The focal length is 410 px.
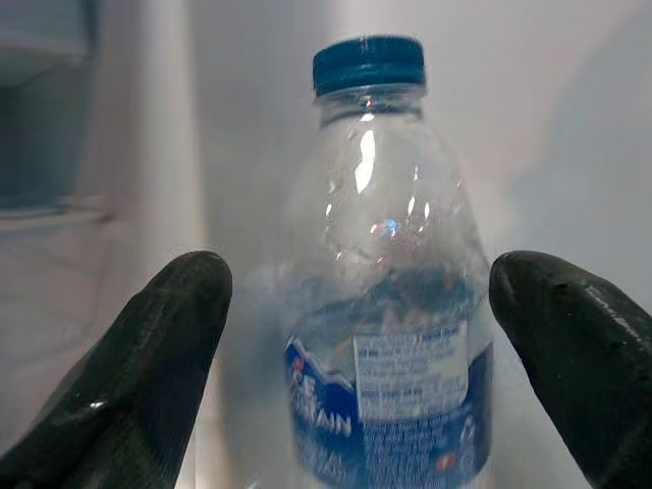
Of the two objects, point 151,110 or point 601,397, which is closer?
point 601,397

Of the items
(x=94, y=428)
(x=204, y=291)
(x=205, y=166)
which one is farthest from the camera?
(x=205, y=166)

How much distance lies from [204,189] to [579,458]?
202 millimetres

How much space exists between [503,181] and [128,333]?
0.136 metres

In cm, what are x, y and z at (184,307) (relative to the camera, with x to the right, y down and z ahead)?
(-2.4, 1.2, 7.1)

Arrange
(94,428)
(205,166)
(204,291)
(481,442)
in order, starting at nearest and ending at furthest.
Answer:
(94,428) → (204,291) → (481,442) → (205,166)

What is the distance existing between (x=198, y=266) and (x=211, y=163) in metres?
0.152

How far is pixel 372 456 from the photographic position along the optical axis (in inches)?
3.80

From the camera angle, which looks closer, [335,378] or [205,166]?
[335,378]

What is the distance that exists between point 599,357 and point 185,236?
0.719ft

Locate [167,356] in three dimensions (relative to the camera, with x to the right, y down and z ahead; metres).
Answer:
(-0.025, 0.018, 0.065)

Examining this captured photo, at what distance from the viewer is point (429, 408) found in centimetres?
9.4

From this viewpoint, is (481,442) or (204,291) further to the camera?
(481,442)

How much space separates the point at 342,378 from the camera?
97 mm

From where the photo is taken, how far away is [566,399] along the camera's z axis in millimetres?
75

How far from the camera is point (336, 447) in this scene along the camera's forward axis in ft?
0.330

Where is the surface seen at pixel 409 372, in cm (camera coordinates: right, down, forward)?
(1.9, 3.0, 9.3)

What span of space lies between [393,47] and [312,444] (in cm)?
9.9

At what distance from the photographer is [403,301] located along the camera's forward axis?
0.312 ft

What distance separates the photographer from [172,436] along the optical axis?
0.068 meters

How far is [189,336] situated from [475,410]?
7.3 cm

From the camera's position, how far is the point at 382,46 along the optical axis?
0.301 feet

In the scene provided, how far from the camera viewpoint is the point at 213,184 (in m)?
0.222
